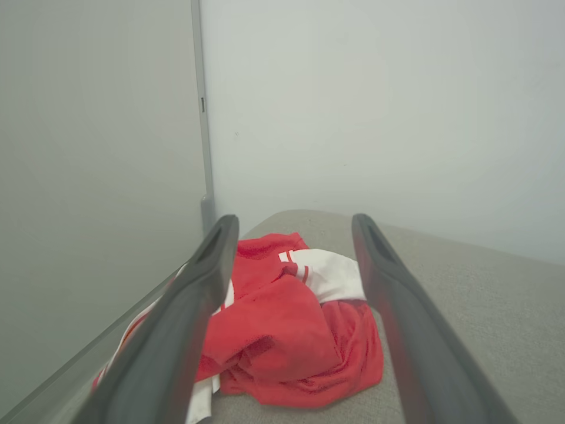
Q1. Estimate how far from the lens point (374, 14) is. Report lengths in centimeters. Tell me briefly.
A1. Around 51.9 centimeters.

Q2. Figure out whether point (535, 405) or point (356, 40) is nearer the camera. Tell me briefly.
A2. Point (535, 405).

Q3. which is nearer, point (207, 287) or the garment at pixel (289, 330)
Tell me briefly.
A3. Point (207, 287), it seems.

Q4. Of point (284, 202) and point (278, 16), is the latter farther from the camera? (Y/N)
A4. N.

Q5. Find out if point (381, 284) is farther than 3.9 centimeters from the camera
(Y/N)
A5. Y.

